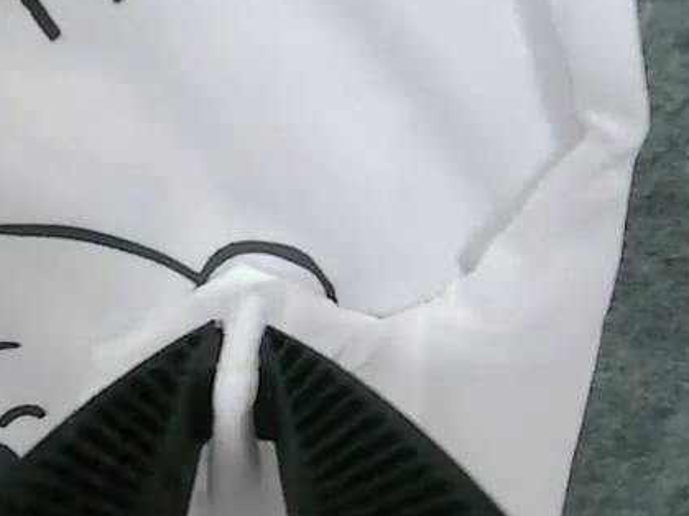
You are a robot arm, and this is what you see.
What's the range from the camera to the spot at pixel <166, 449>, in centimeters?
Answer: About 10.1 cm.
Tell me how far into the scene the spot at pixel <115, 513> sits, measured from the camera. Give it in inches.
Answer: About 3.5 in.
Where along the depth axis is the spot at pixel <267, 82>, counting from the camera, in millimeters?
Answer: About 122 mm.
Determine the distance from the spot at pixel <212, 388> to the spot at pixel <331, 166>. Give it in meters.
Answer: About 0.043 m.
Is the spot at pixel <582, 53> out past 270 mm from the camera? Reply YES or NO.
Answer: NO.
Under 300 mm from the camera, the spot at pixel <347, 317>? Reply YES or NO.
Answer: YES.
